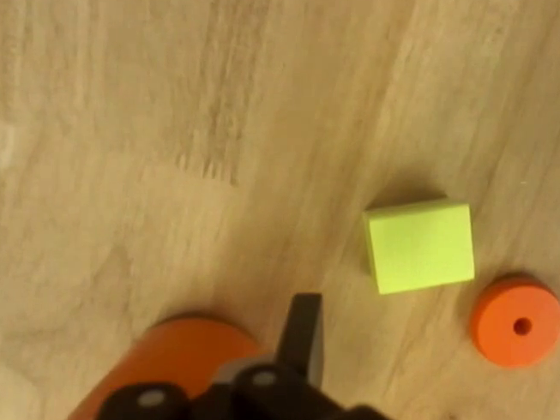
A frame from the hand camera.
Planning a pinch grasp: is the green block located at (417, 233) narrower than the 6.2 centimeters finger gap? True or false?
true

Along the viewing direction, how far away is the green block located at (417, 233)? In cm, please. Just the number.
21.1

